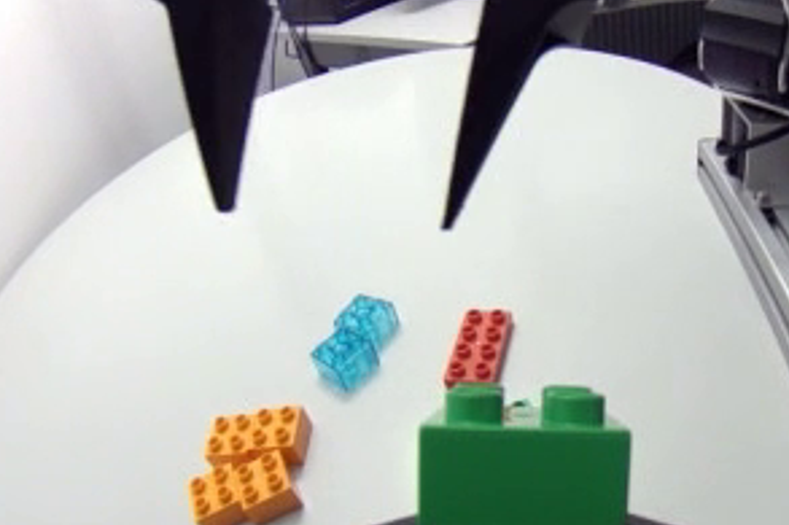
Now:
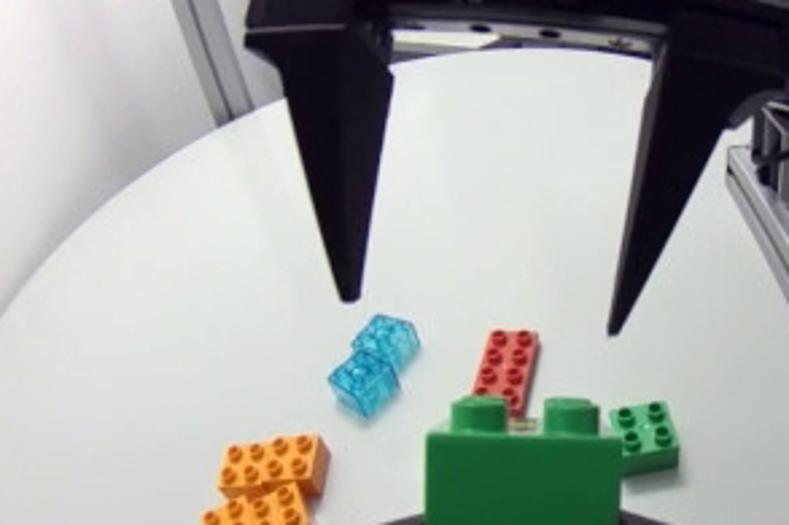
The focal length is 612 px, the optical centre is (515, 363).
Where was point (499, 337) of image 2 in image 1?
[474, 316]
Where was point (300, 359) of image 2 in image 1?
[284, 339]
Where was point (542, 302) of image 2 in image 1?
[516, 283]
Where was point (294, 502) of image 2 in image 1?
[277, 468]
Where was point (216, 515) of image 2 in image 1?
[203, 482]
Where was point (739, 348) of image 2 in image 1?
[703, 328]
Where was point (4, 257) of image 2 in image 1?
out of view
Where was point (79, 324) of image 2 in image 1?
[71, 308]
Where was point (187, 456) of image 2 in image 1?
[175, 429]
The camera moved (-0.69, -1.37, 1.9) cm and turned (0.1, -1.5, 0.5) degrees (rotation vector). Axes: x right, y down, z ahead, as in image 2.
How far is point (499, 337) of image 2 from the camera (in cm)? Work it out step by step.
Match in image 1: (474, 316)
Lens distortion: small
Without the rotation = (474, 316) rotated by (-0.1, 1.5, -0.5) degrees = (490, 317)
Parallax in y = 317 - 337 = -20 px
Pixels from centre = 317 - 363 = -46 px
Depth = (focal length * move down - pixels from centre * move ahead) / parallax = (612 * (-1.37) - (-46) * 1.9) / (-20) = (-838.44 - (-87.4)) / (-20) = -751.04 / (-20) = 37.6 cm
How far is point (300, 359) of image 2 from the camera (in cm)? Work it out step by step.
Match in image 1: (284, 339)
Lens distortion: too large to triangulate
Depth ~ 42.0 cm
